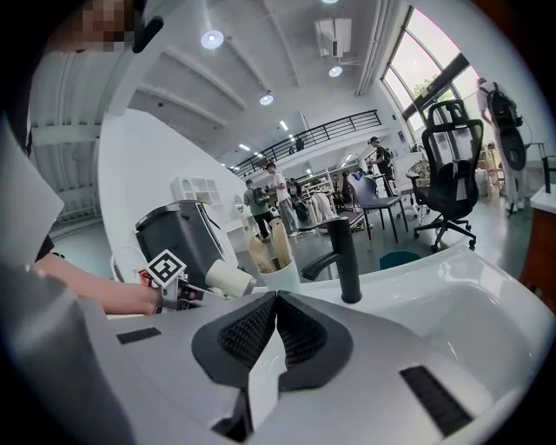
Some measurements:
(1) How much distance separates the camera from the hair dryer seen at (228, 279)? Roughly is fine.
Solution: 0.3 meters
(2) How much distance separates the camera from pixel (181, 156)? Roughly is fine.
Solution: 2.2 meters
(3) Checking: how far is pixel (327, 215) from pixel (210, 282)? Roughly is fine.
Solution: 1.2 meters
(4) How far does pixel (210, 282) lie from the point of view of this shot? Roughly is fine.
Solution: 0.3 meters
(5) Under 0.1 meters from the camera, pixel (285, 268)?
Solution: no
